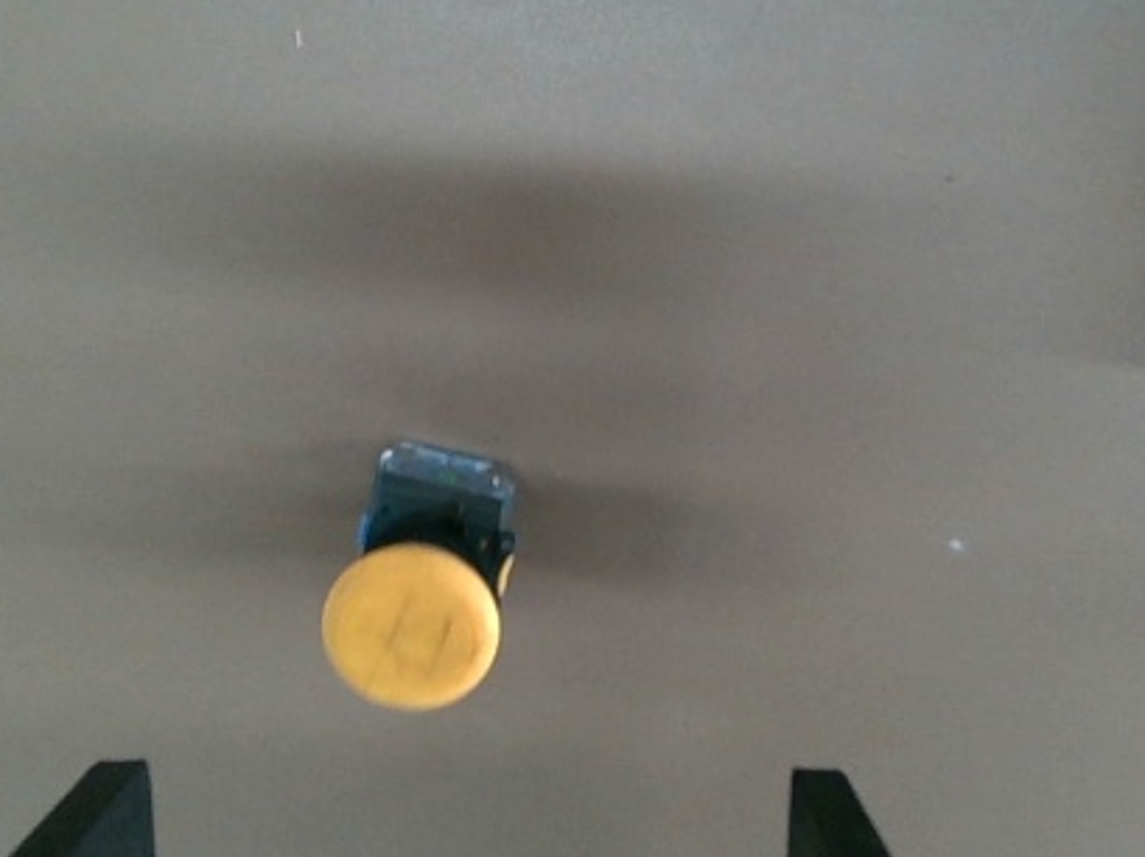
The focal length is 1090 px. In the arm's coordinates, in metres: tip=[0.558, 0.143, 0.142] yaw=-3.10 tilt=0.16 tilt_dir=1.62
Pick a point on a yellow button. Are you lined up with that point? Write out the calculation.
Yellow button: pixel (412, 623)
Where the gripper would land: (505, 509)
Offset right in the image ≈ -0.018 m
Offset up in the image ≈ -0.007 m
Image right, in the arm's axes = (cos(yaw), sin(yaw)) = (cos(-3.10), sin(-3.10)) = (-0.999, -0.042)
Image up, in the arm's axes = (-sin(yaw), cos(yaw)) = (0.042, -0.999)
Move = offset right × image right + offset up × image up = -0.018 × (-0.999, -0.042) + (-0.007) × (0.042, -0.999) = (0.018, 0.008) m
Target = tip + move = (0.558, 0.143) + (0.018, 0.008) = (0.576, 0.151) m
Length of the move = √(0.018² + 0.008²) = 0.01970 m
Lined up (within 0.02 m)? 0.01970 < 0.02, so yes
